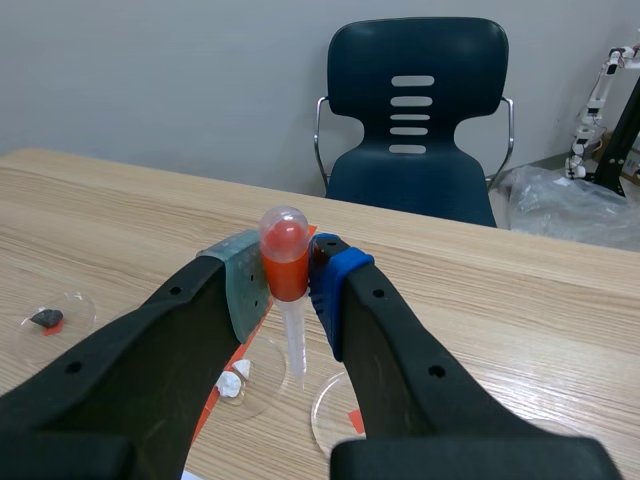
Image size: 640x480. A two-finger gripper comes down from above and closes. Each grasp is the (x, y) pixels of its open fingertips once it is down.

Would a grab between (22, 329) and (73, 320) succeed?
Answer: Yes

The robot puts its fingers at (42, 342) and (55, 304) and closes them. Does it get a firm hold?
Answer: Yes

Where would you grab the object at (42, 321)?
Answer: [[43, 340], [55, 306]]

